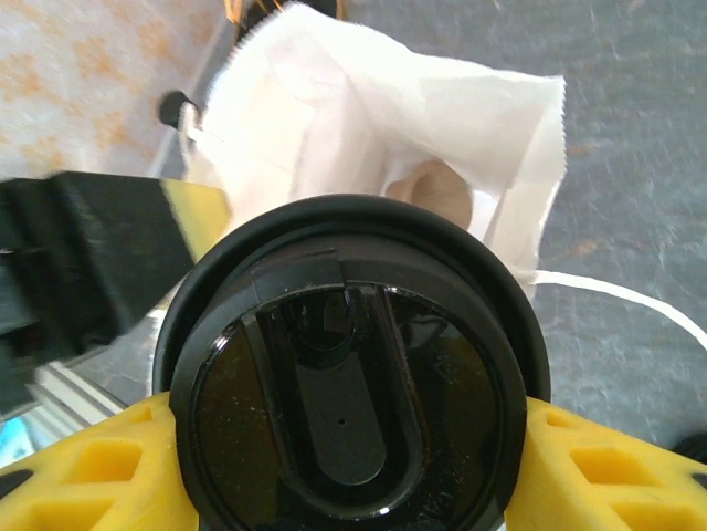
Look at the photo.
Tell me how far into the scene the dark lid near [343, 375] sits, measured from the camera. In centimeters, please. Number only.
8.4
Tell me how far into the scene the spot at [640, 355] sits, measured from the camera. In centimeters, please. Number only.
37.1
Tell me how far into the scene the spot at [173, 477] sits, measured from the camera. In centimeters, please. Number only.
6.9
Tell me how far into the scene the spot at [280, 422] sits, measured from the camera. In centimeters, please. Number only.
8.4
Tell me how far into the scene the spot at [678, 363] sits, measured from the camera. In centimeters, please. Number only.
36.1
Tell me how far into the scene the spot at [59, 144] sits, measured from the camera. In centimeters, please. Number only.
55.6
